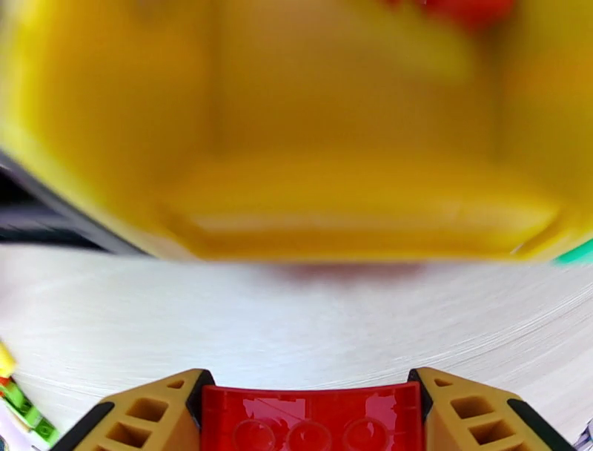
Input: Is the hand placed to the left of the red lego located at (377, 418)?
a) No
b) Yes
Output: b)
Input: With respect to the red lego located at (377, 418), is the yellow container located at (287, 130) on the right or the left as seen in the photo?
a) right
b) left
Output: b)
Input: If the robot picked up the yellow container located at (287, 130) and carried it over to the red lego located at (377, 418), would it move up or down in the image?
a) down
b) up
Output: a)
